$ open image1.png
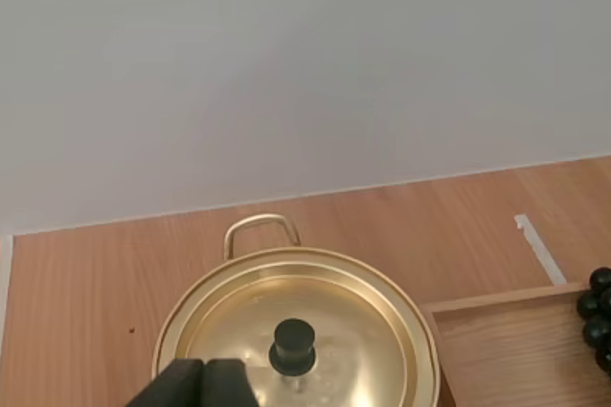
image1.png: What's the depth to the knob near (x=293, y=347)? The knob near (x=293, y=347) sits about 33.3 cm away.
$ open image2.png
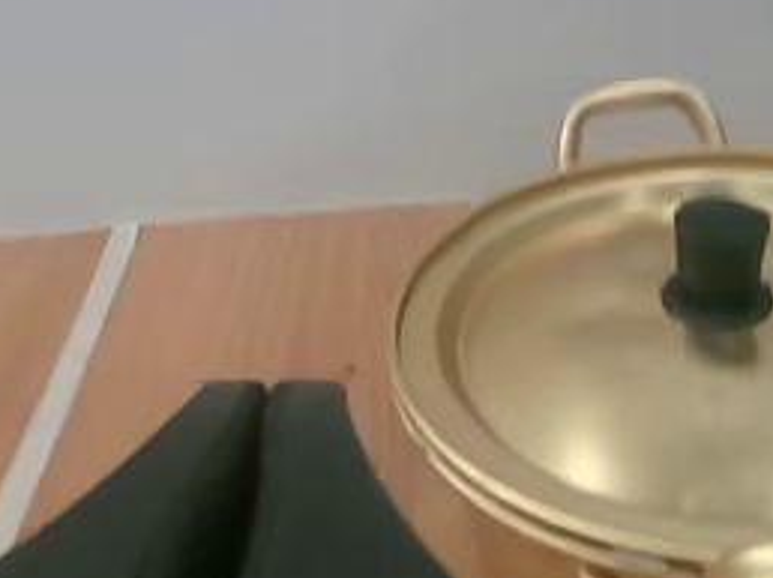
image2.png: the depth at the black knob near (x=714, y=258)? It's roughly 27.7 cm from the lens.
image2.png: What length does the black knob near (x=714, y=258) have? That's around 3.2 cm.
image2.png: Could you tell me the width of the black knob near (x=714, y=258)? The black knob near (x=714, y=258): about 2.0 cm.
